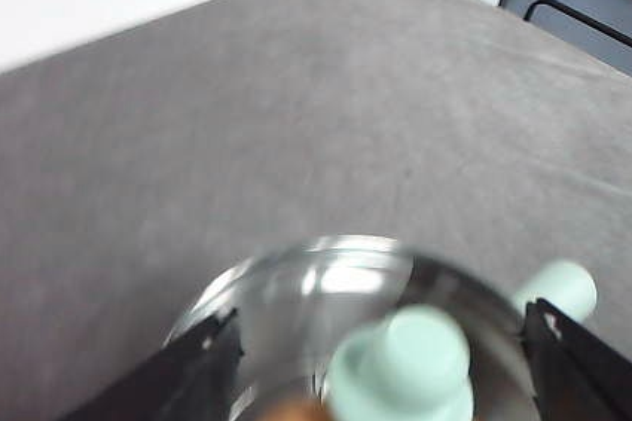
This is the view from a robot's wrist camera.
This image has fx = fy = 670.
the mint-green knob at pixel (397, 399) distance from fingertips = 0.089 meters.
